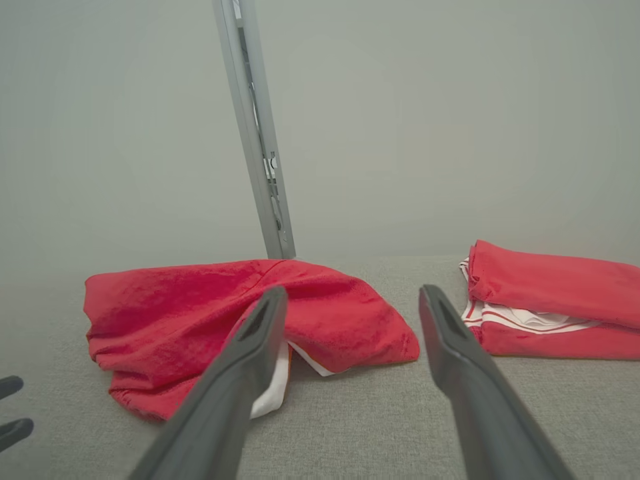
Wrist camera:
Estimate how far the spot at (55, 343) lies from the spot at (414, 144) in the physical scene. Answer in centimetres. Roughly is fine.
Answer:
66 centimeters
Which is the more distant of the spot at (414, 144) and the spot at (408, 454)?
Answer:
the spot at (414, 144)
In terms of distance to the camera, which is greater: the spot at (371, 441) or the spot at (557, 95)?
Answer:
the spot at (557, 95)
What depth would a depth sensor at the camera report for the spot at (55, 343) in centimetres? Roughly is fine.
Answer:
37 centimeters
